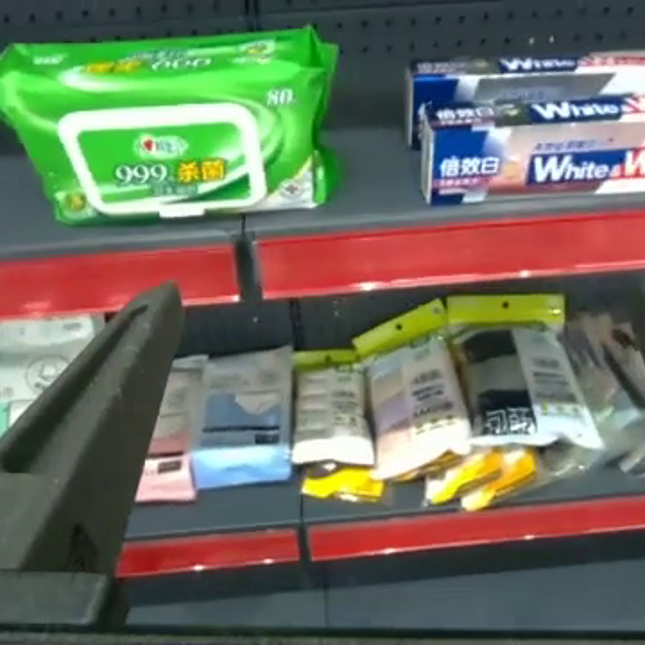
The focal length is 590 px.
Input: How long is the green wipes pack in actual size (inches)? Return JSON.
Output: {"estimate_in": 7.2}
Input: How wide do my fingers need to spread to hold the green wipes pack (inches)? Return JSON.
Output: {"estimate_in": 4.3}
